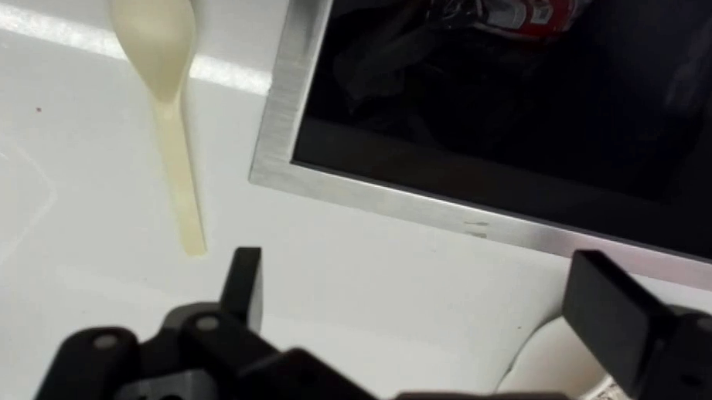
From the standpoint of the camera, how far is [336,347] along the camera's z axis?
0.34 metres

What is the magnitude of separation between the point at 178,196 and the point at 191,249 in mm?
33

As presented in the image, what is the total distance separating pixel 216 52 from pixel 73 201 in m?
0.11

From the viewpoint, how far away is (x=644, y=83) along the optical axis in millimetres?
514

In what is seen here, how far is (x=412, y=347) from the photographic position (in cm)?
34.6

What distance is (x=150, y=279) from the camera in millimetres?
308

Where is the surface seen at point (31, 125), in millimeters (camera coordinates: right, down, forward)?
(-157, -36, 263)

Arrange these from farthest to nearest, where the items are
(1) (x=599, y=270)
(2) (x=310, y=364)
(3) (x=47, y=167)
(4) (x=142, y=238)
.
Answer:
1. (4) (x=142, y=238)
2. (3) (x=47, y=167)
3. (1) (x=599, y=270)
4. (2) (x=310, y=364)

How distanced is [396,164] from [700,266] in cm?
18.0

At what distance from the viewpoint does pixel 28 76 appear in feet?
0.83

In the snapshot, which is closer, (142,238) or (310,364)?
(310,364)

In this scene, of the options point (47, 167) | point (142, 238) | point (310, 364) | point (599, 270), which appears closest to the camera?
point (310, 364)

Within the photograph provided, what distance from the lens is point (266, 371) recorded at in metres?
0.09

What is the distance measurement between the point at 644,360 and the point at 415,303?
20.2 centimetres

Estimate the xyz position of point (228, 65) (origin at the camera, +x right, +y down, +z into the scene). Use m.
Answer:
(-0.059, -0.062, 0.258)

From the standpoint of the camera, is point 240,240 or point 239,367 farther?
point 240,240

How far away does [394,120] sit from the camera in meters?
0.64

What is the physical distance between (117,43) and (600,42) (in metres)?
0.46

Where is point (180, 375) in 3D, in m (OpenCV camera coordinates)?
(-0.035, 0.035, 0.108)

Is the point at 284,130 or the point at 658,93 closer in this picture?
the point at 284,130

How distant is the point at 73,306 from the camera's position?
1.028ft

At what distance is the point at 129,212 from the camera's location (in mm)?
288

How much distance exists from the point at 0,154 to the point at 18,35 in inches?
2.45
